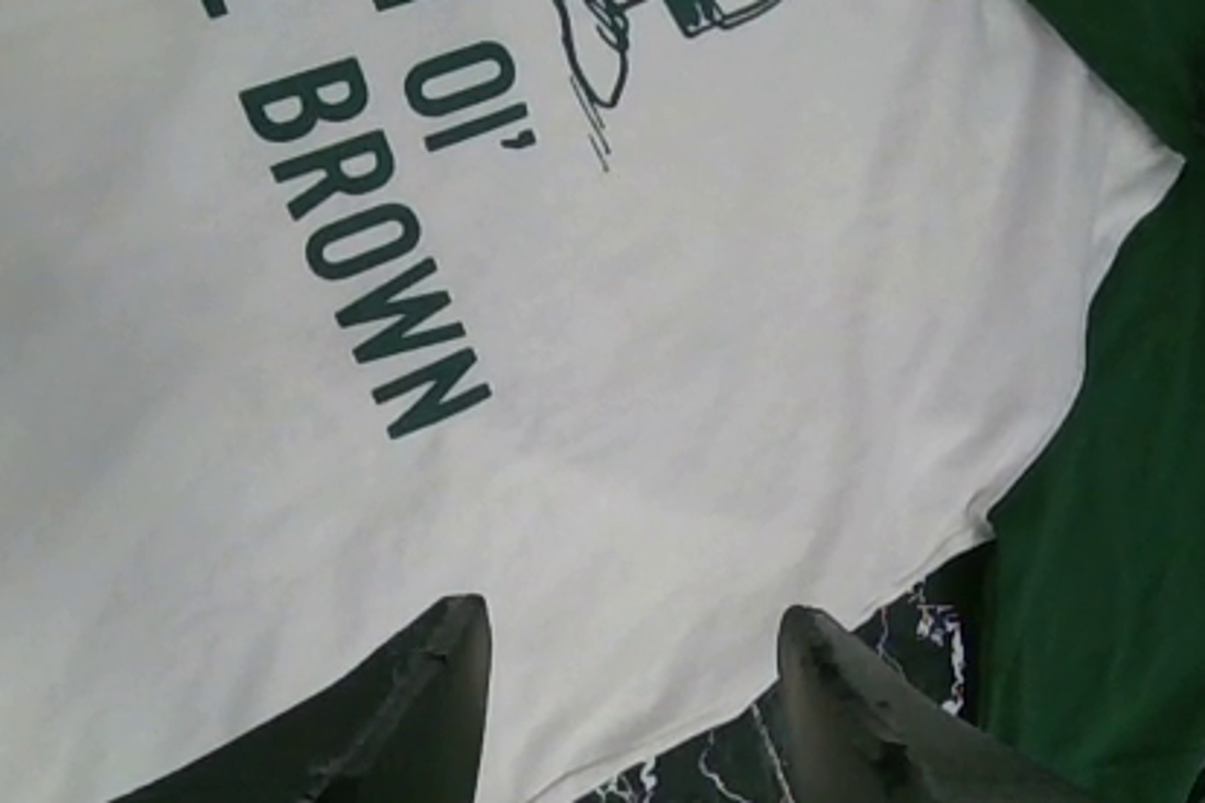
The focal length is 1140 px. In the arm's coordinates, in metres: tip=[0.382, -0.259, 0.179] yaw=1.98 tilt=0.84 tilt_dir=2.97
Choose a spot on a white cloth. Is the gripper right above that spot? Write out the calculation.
White cloth: pixel (775, 213)
Where the gripper would land: (305, 447)
Offset right in the picture ≈ 0.141 m
Offset up in the picture ≈ 0.061 m
Picture right, in the arm's axes = (cos(yaw), sin(yaw)) = (cos(1.98), sin(1.98)) = (-0.398, 0.917)
Picture up, in the arm's axes = (-sin(yaw), cos(yaw)) = (-0.917, -0.398)
Move = offset right · picture right + offset up · picture up = 0.141 · (-0.398, 0.917) + 0.061 · (-0.917, -0.398) = (-0.112, 0.105) m
Target = tip + move = (0.382, -0.259) + (-0.112, 0.105) = (0.270, -0.154) m
Distance to move = √((-0.112)² + 0.105²) = 0.154 m
Lined up (within 0.02 m)? 0.154 ≥ 0.02, so no
